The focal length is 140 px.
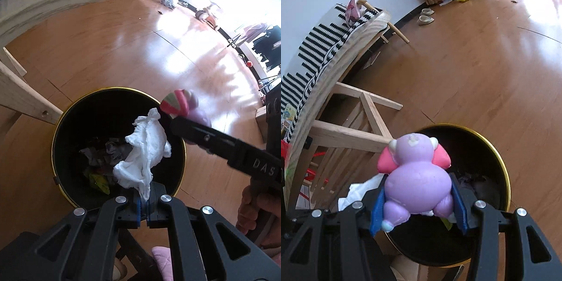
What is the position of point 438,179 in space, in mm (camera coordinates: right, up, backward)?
(12, -29, -104)

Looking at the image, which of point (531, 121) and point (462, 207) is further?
point (531, 121)

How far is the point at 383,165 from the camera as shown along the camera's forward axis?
0.12 m

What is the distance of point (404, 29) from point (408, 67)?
968 mm

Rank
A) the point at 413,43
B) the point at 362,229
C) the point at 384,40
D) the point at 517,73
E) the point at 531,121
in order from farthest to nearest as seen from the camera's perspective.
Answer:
the point at 384,40 → the point at 413,43 → the point at 517,73 → the point at 531,121 → the point at 362,229

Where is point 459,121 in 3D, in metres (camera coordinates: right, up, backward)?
(0.157, 0.078, -0.575)

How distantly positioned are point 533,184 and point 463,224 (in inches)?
17.11

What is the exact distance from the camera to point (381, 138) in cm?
37.1

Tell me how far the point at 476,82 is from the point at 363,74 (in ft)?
4.42

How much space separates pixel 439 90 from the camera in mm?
697

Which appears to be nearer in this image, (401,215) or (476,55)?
(401,215)

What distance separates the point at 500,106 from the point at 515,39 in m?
0.50

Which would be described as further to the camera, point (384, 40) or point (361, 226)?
point (384, 40)

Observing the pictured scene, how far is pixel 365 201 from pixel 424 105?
2.186ft

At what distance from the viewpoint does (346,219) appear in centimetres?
6.8

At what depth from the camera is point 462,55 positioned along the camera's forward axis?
0.70m

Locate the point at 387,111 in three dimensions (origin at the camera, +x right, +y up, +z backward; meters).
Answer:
(-0.216, 0.185, -0.881)

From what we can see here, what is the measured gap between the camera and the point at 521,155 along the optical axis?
0.39 m

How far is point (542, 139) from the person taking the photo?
14.19 inches

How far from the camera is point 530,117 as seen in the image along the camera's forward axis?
40.8 centimetres

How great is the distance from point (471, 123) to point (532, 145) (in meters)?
0.26

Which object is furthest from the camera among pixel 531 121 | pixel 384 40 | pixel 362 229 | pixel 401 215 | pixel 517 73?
pixel 384 40

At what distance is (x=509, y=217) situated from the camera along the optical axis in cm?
7.5
